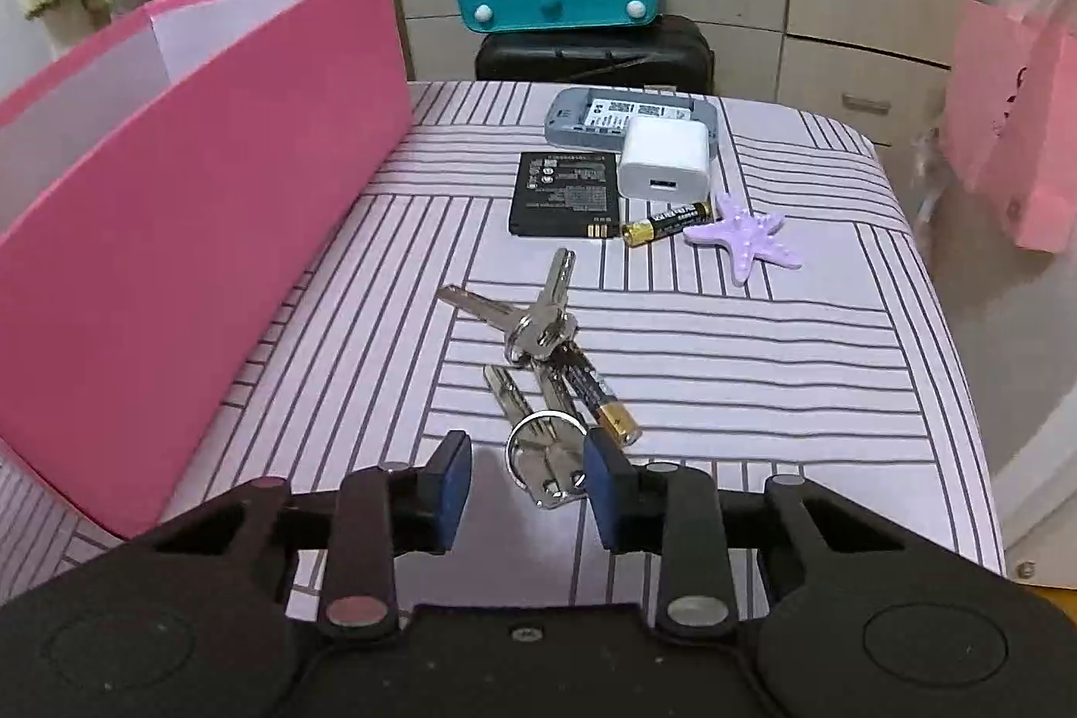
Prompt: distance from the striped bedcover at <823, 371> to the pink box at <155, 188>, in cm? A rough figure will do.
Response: 24 cm.

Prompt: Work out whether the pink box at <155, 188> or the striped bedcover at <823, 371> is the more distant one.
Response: The striped bedcover.

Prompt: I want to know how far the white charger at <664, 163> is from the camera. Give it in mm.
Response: 255 mm.

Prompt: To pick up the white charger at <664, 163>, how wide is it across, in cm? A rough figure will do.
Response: 4 cm.

